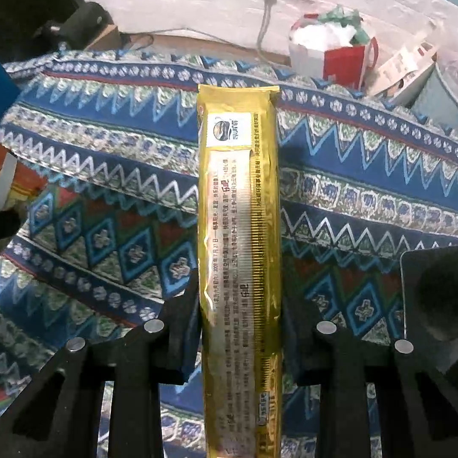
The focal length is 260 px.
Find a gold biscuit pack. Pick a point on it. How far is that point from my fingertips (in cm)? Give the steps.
Where the fingertips would meet: at (242, 284), depth: about 12.9 cm
Gold biscuit pack: at (238, 214), depth: about 10.1 cm
Ahead = object depth - fingertip depth = 10.1 - 12.9 = -2.8 cm
Right of the fingertips: about -0.2 cm
Down from the fingertips: about -3.6 cm
Distance = sqrt(ahead^2 + right^2 + down^2) = sqrt((-2.8)^2 + (-0.2)^2 + (-3.6)^2) = 4.6 cm
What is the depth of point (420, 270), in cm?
17.3
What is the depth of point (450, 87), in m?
0.38
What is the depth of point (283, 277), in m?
0.10
